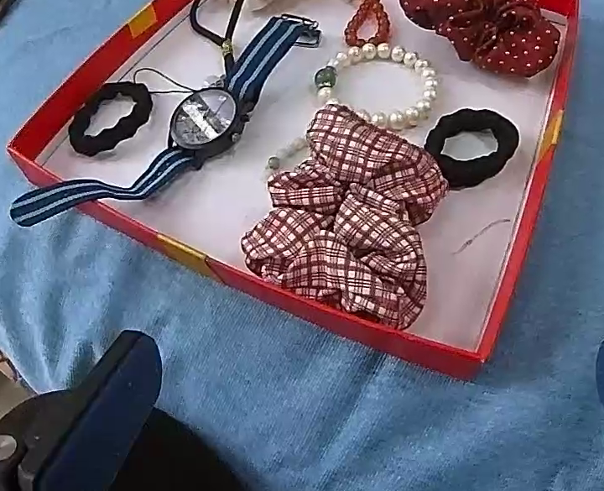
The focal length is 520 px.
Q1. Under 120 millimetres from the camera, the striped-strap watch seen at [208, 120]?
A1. No.

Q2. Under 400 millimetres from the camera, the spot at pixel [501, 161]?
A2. Yes.

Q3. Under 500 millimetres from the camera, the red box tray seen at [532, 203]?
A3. Yes.

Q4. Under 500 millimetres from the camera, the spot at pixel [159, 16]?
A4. Yes.

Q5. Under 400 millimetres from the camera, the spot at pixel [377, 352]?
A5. Yes.

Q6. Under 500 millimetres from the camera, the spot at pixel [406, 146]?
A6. Yes.

